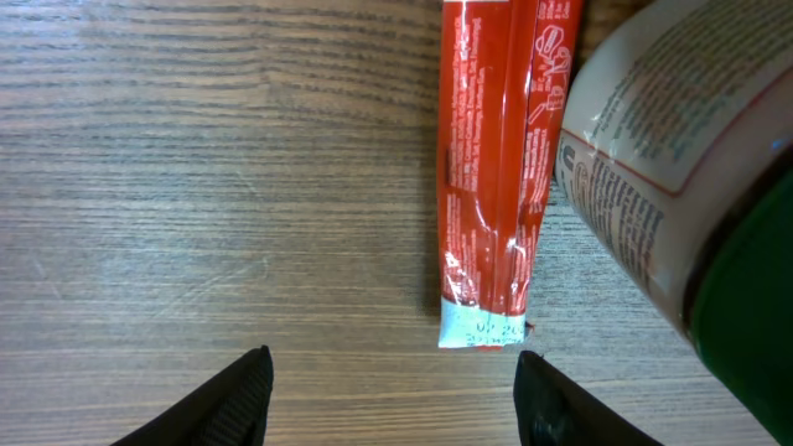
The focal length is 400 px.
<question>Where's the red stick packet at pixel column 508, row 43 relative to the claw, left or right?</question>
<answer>right</answer>
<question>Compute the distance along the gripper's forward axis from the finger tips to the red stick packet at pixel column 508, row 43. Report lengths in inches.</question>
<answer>1.0</answer>
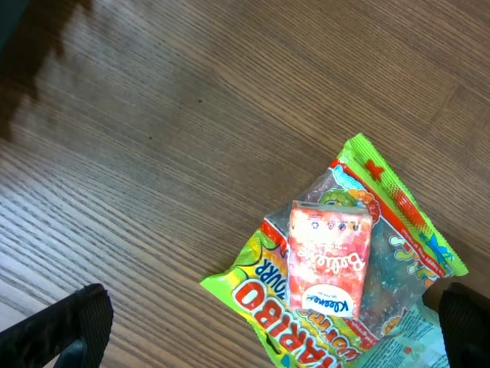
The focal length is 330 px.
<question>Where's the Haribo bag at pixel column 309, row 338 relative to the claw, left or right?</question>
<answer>right</answer>
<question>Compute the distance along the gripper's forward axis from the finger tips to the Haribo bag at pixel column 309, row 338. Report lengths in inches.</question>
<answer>4.0</answer>
